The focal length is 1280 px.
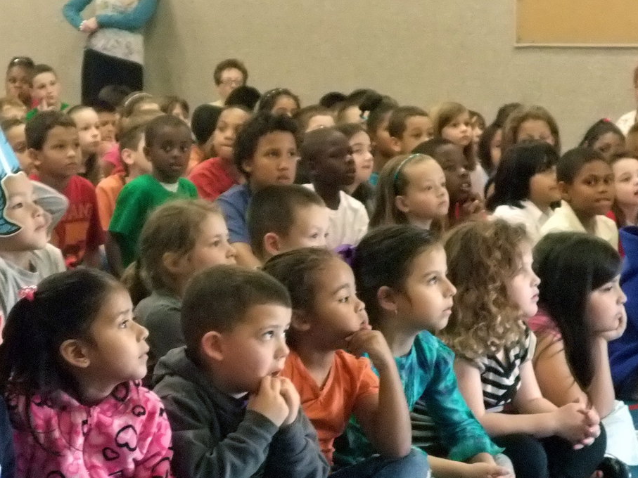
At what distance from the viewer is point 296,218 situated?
362 centimetres

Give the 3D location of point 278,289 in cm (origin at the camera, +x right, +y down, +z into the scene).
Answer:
(-8, 10, 258)

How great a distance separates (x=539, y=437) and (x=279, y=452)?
988 millimetres

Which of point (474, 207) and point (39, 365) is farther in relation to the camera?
point (474, 207)

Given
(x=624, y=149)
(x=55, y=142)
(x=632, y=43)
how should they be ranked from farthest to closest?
(x=632, y=43), (x=624, y=149), (x=55, y=142)

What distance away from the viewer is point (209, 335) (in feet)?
8.37

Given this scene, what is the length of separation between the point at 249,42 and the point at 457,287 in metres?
6.49

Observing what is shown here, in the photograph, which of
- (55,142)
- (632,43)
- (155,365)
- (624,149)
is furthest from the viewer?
(632,43)

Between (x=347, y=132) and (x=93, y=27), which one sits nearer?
(x=347, y=132)

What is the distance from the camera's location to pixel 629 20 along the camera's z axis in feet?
28.3

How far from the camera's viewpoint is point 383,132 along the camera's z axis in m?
6.14

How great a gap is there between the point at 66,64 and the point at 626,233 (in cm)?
624

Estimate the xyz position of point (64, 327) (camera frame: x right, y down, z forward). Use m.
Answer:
(-0.47, 0.16, 2.36)

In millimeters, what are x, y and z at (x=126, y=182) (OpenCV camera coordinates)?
(-794, -234, 5308)

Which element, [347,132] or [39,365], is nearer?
[39,365]

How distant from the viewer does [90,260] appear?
15.3ft

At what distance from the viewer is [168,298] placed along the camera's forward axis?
312 cm

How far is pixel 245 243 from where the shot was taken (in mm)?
3950

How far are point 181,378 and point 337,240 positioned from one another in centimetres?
203

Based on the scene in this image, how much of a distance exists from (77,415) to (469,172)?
3.40 meters

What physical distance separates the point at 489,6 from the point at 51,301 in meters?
7.03

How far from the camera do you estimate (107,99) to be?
8.65 m

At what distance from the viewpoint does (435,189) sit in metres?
4.41
